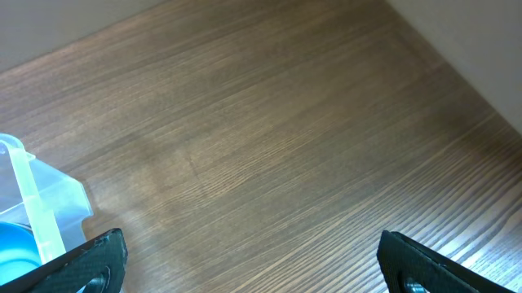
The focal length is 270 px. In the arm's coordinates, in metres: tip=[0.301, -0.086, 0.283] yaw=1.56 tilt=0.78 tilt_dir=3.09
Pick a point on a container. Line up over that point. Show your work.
Container: at (38, 203)
Spot straight below the gripper: (250, 241)
Error right in the picture: about -0.210 m
Error up in the picture: about 0.033 m
Picture right, in the arm's axes = (cos(yaw), sin(yaw)) = (cos(1.56), sin(1.56)) = (0.011, 1.000)
Picture up, in the arm's axes = (-sin(yaw), cos(yaw)) = (-1.000, 0.011)
Move = error right * picture right + error up * picture up = -0.210 * (0.011, 1.000) + 0.033 * (-1.000, 0.011) = (-0.035, -0.210) m
New position = tip + move = (0.301, -0.086) + (-0.035, -0.210) = (0.266, -0.296) m
Length of the move = sqrt((-0.035)^2 + (-0.210)^2) = 0.213 m
Lined up before the move (within 0.02 m)? 0.213 >= 0.02, so no
